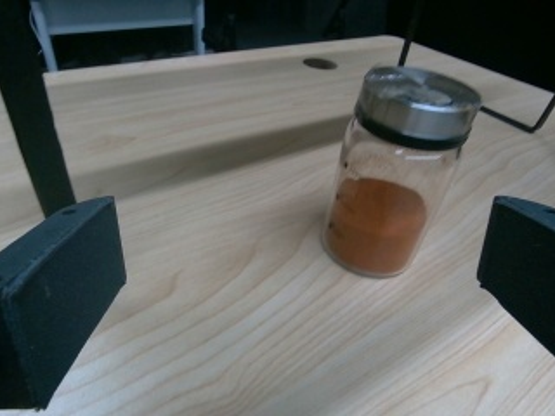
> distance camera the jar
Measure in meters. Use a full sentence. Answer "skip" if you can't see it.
The jar lies at roughly 0.218 m from the camera.
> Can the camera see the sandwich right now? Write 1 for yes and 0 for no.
0
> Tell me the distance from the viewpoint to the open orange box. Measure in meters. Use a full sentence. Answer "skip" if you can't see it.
skip
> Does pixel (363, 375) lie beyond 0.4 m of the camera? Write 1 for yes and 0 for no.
0
